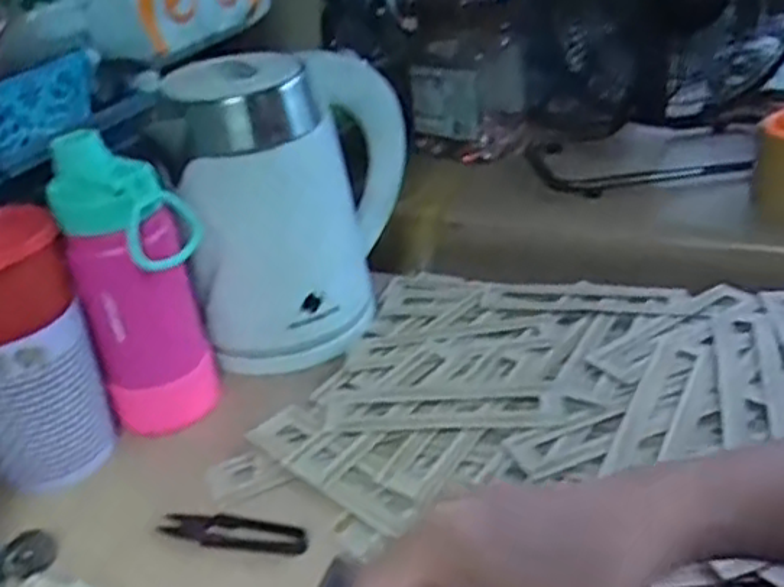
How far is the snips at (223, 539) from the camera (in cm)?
50.0
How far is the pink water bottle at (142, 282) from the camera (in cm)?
56.2
